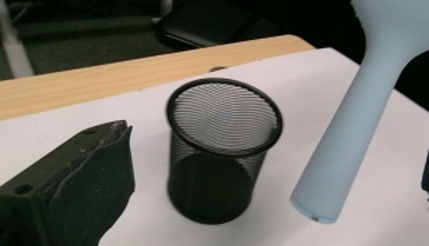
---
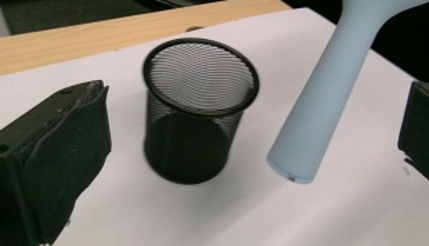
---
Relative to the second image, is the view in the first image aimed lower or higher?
higher
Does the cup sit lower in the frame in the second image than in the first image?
no
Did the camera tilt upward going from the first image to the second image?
no
